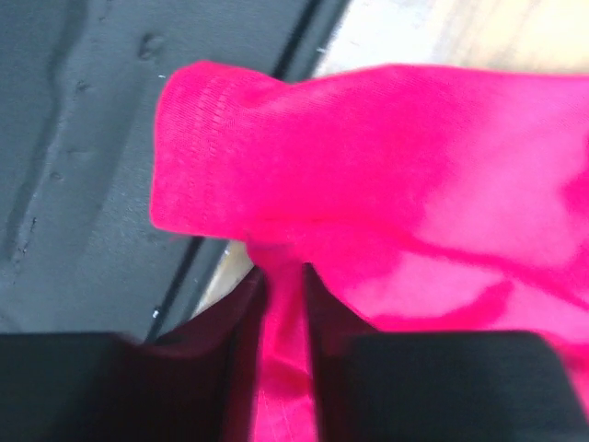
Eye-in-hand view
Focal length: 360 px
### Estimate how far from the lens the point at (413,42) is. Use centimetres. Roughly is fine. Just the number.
13

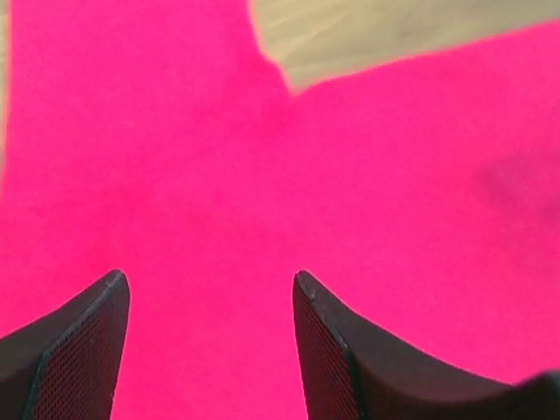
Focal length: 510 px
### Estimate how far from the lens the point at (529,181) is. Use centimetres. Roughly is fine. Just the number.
51

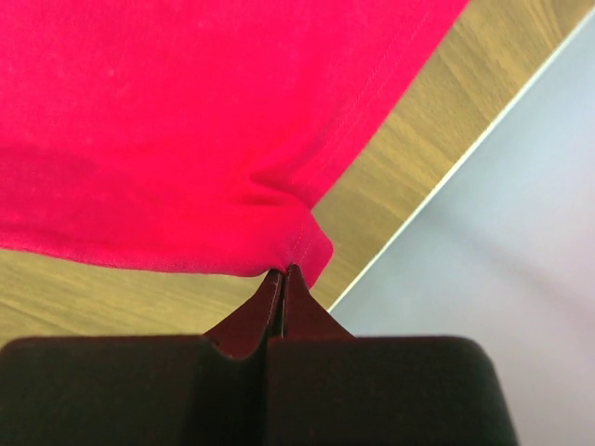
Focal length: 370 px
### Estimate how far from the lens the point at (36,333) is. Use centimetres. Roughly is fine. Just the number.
20

